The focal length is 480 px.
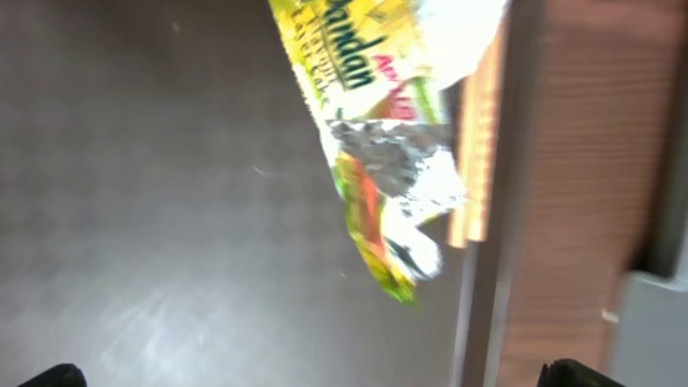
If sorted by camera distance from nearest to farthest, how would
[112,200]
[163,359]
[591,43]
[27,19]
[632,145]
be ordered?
[27,19], [112,200], [163,359], [591,43], [632,145]

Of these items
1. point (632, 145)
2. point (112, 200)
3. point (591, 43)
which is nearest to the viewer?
point (112, 200)

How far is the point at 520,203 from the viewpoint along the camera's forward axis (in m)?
0.253

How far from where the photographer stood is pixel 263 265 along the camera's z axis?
0.217m

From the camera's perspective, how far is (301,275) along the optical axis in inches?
8.82

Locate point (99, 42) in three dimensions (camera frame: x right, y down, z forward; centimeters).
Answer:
(-9.2, -5.7, 17.8)

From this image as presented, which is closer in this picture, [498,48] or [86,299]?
[86,299]

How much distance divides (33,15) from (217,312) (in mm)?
139

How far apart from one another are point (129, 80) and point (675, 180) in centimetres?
28.2

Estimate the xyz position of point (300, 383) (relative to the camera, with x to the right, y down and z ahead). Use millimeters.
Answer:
(-22, 96, 238)

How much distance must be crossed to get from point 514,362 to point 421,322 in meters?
0.071

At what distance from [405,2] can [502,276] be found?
0.150m

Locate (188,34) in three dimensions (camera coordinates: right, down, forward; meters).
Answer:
(-0.061, -0.062, 0.187)

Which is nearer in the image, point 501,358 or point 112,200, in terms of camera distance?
point 112,200

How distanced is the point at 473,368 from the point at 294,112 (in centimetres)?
17.4

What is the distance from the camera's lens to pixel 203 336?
0.216 m

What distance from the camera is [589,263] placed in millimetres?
277

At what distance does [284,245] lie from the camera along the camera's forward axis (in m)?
0.218

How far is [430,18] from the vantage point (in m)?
0.199

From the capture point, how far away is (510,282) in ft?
0.863

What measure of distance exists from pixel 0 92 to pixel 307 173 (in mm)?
123

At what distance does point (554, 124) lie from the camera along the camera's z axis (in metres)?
0.248

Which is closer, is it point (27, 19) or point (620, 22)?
point (27, 19)
